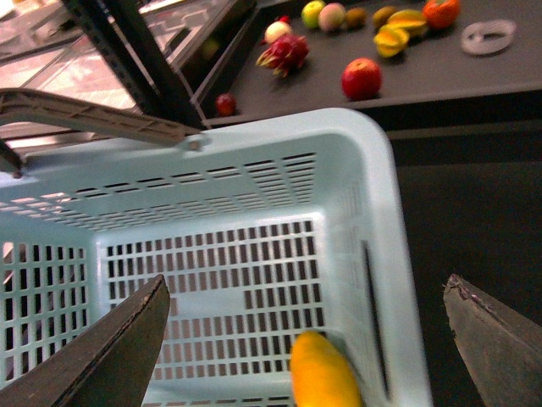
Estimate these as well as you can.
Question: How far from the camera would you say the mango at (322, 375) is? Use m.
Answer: ~0.299 m

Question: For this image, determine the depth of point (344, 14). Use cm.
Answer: ~109.2 cm

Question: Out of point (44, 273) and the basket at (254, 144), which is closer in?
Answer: The basket at (254, 144)

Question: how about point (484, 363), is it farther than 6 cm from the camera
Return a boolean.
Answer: True

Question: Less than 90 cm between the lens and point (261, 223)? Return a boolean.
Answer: True

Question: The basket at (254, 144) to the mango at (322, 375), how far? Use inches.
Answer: ~8.4 in

